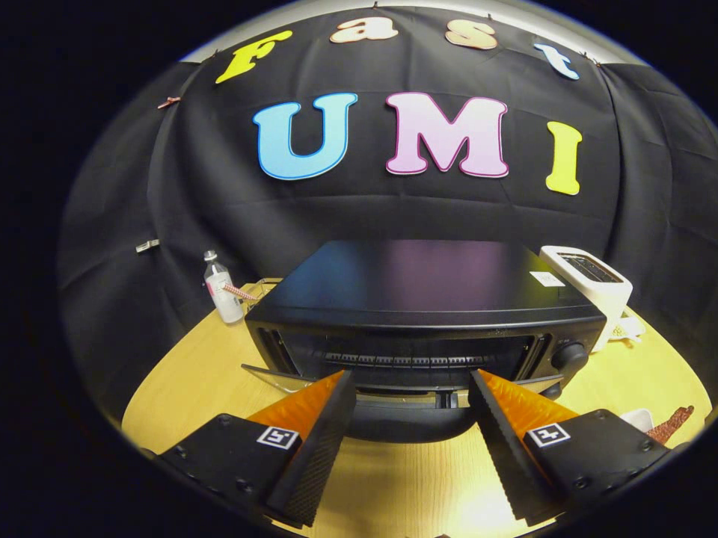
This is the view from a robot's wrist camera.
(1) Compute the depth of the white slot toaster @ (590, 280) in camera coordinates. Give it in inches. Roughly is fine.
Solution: 9 inches
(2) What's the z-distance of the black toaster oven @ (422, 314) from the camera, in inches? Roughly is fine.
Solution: 7 inches
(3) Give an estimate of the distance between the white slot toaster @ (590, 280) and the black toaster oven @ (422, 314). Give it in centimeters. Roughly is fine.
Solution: 30 centimeters
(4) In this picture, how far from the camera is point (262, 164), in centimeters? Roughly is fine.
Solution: 63 centimeters
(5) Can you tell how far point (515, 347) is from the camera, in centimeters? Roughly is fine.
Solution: 20 centimeters
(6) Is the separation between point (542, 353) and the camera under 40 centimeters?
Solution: Yep
